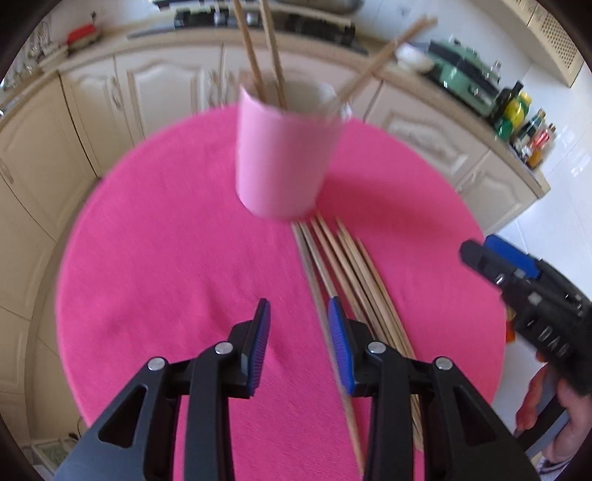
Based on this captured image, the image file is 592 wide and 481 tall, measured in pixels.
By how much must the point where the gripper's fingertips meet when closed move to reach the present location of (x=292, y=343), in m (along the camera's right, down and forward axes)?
(-0.004, 0.035, 0.025)

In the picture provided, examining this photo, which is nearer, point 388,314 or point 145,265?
point 145,265

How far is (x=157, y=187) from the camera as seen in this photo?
7.49 inches

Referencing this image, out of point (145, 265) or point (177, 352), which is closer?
point (177, 352)

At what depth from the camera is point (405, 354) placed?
0.17m

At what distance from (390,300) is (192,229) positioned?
0.602ft

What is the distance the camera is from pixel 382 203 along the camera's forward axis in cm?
24.7

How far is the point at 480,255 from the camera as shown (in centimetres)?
12.0

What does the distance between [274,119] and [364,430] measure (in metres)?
0.23

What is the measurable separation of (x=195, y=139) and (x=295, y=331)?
239 millimetres

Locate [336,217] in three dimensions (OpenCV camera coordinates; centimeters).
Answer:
(3.8, -3.0, 21.9)

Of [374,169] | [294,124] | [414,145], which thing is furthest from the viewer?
[414,145]

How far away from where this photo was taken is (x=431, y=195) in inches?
11.27

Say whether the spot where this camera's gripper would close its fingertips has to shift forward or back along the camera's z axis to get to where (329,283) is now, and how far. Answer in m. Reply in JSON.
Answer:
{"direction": "forward", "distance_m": 0.051}

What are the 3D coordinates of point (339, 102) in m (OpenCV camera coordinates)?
(0.030, -0.106, 0.140)

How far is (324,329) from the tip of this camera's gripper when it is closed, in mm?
49

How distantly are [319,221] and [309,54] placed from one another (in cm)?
44.5

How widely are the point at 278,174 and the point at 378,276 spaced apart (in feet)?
0.41

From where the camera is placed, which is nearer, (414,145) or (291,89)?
(291,89)

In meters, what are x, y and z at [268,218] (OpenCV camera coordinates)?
(-0.027, -0.026, 0.201)

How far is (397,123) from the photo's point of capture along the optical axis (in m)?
0.50

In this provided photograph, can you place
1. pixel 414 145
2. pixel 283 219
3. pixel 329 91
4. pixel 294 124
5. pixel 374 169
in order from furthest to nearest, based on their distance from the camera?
pixel 414 145 > pixel 374 169 > pixel 283 219 > pixel 329 91 > pixel 294 124

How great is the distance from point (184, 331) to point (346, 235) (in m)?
0.16

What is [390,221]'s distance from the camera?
9.30 inches

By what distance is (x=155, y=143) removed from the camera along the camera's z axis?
21.7 centimetres

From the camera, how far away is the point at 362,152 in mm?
289

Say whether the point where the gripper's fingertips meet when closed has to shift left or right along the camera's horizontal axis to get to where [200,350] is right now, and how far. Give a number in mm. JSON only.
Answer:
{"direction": "left", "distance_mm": 68}
